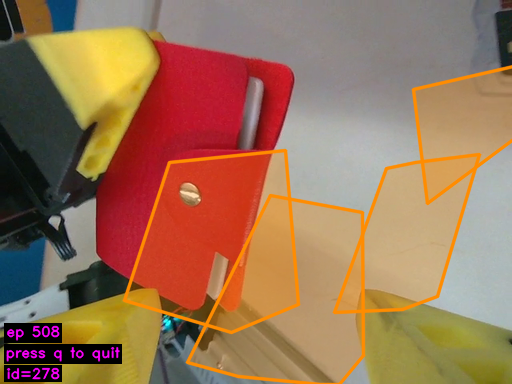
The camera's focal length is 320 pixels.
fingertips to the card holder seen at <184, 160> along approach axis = 2 inches
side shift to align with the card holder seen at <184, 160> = 1 inch to the left
